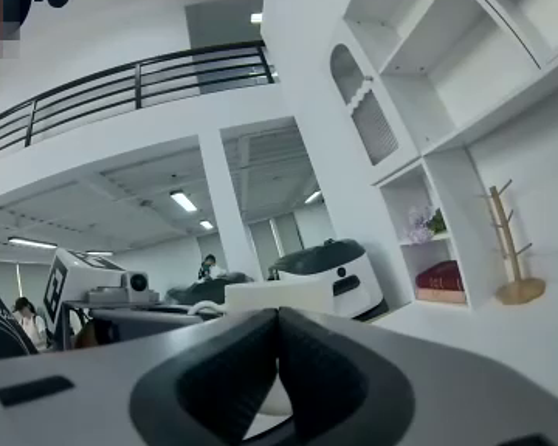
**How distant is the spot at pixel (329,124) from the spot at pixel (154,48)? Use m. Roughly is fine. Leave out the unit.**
2.7

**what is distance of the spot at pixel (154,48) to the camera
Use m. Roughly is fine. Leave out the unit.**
2.4

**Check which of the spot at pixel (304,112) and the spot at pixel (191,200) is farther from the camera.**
spot at pixel (191,200)

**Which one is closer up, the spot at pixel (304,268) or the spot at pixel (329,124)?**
spot at pixel (304,268)

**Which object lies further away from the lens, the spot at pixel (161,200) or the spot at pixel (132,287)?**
spot at pixel (161,200)

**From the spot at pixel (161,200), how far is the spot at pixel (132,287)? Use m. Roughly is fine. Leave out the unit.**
4.0

